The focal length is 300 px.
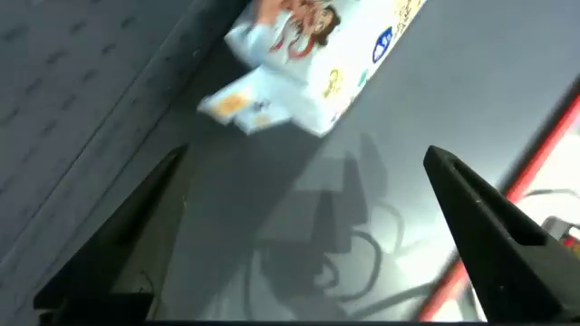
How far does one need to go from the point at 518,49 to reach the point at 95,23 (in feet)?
1.070

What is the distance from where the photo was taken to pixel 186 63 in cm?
29.3

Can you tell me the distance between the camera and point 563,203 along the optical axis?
0.741 ft

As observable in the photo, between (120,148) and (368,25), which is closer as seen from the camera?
(368,25)

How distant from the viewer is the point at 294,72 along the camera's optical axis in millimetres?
171

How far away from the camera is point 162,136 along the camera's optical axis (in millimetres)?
304

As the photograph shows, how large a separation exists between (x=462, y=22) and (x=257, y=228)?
24.9 centimetres

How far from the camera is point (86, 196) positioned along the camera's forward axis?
29.0cm

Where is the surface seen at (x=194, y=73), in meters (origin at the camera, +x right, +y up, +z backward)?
(-0.099, 0.098, -0.305)

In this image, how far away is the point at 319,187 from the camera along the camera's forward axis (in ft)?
0.846

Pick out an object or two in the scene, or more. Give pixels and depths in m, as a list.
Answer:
- pack (316, 62): 0.169 m

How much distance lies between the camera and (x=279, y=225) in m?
0.262

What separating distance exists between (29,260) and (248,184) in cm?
22.5

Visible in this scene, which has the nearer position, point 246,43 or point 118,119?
point 246,43

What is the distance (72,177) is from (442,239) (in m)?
0.325

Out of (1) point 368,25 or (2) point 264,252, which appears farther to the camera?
(2) point 264,252

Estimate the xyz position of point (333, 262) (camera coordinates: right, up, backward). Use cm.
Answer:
(3.5, -7.7, -24.4)

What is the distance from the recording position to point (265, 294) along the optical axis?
0.253m
